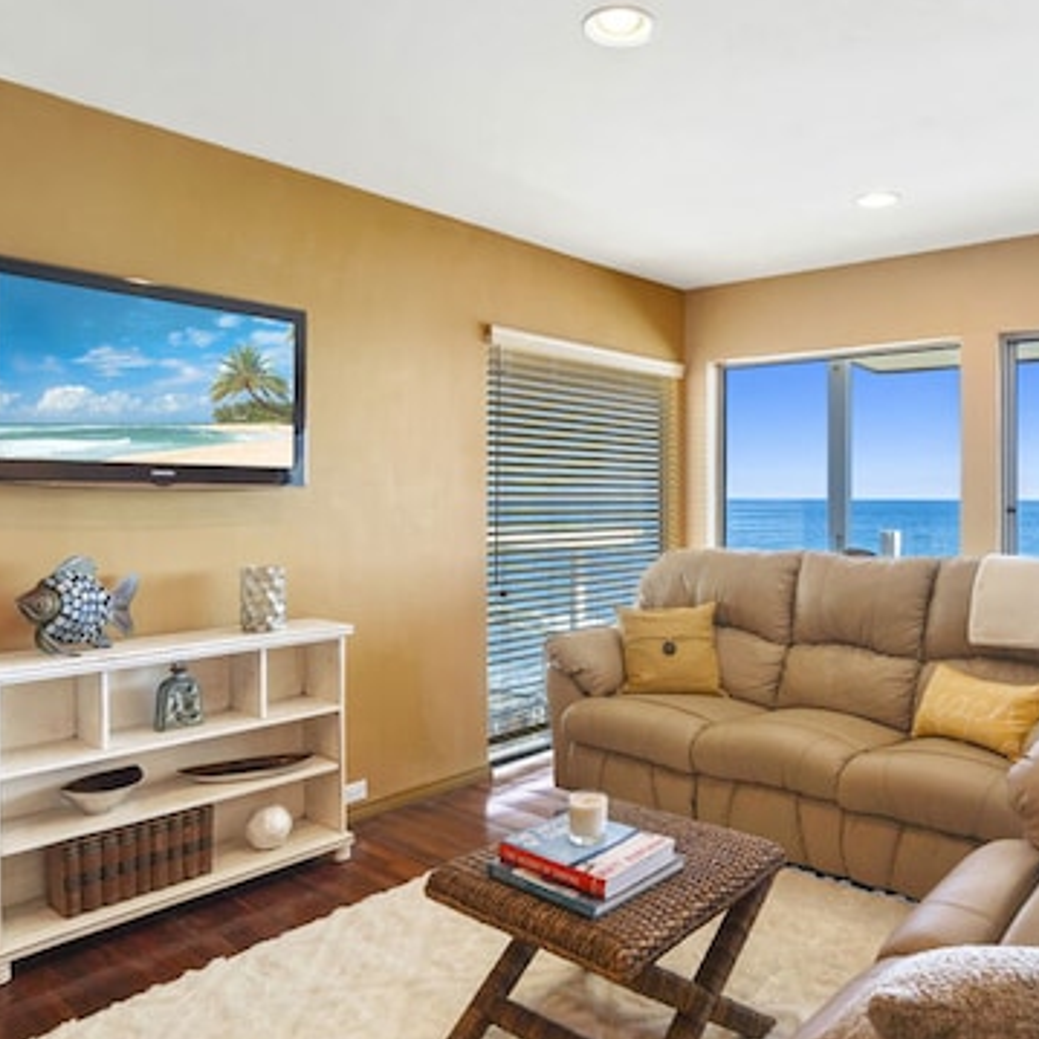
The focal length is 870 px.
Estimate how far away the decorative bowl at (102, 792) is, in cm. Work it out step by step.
Endpoints: (63, 798), (144, 776)
Actual span ≈ 25.7 cm
Span in the image = sqrt((144 - 63)^2 + (798 - 776)^2) = 84 px
Depth = focal length * actual span / span in the image = 870 * 25.7 / 84 = 266.2 cm
